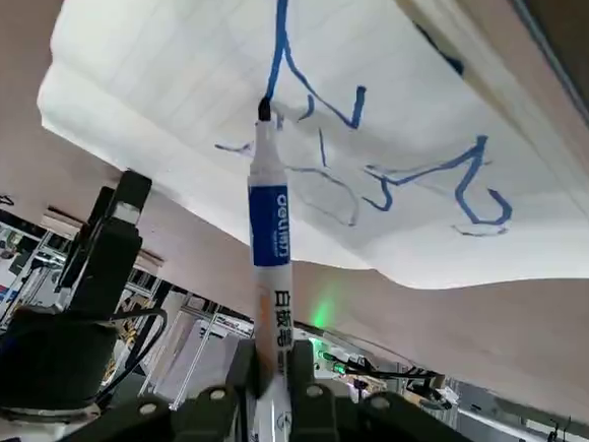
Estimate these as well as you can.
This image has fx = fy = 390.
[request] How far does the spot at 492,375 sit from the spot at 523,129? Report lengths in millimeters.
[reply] Around 541 mm
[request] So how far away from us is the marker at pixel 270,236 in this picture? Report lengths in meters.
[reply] Around 0.136 m
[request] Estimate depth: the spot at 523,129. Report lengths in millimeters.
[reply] Around 102 mm
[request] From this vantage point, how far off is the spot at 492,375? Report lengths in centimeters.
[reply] Around 53.8 cm
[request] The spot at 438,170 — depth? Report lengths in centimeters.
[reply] Around 13.0 cm
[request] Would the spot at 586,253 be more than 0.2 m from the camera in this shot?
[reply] No
